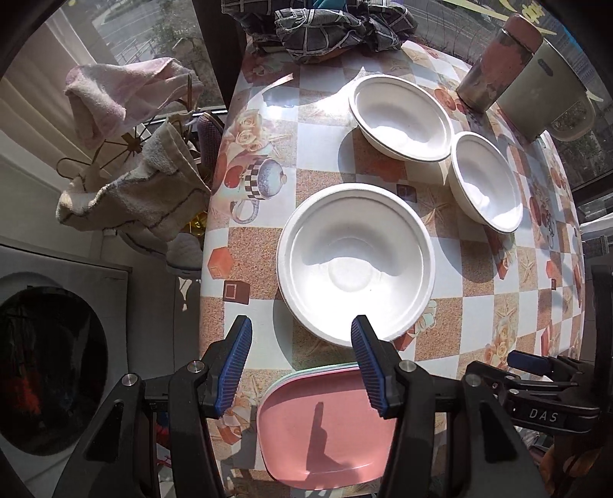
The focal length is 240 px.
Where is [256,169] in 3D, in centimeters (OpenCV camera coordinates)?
(-4.7, -9.7, 23.5)

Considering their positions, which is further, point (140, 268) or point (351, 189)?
point (140, 268)

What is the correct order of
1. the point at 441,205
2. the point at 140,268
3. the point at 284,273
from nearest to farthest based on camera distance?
the point at 284,273 → the point at 441,205 → the point at 140,268

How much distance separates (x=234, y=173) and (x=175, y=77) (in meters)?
0.310

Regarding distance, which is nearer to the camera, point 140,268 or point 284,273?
point 284,273

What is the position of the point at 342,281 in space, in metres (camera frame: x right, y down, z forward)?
(0.040, 0.020, 0.227)

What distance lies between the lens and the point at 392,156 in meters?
0.234

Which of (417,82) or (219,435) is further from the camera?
(417,82)

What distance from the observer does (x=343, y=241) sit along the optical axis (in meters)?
0.233

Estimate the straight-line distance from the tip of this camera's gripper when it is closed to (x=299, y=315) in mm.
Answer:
47

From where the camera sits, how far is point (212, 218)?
235 millimetres

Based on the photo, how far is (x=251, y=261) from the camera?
22.1 cm

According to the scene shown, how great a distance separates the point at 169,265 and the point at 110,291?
40.6 cm

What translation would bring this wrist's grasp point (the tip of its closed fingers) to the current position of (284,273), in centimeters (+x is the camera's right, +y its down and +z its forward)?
(-1.3, -2.5, 5.1)

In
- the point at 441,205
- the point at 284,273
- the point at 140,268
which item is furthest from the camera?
the point at 140,268

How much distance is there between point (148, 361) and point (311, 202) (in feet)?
3.021

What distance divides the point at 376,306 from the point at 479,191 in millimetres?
230

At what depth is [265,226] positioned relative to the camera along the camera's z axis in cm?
22.7

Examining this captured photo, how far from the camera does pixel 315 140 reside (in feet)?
0.812

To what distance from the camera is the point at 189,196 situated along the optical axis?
38.4cm

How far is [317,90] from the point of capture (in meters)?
0.261

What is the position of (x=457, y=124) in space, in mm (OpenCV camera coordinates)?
(251, -218, 269)

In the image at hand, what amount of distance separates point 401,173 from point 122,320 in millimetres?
956

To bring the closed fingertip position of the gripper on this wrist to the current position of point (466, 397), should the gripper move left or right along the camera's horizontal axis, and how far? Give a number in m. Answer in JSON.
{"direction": "right", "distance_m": 0.054}

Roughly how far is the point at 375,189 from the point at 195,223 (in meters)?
0.624

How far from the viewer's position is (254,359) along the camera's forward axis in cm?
20.9

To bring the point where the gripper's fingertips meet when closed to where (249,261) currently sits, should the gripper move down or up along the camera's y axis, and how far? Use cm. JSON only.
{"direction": "up", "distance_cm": 3.4}
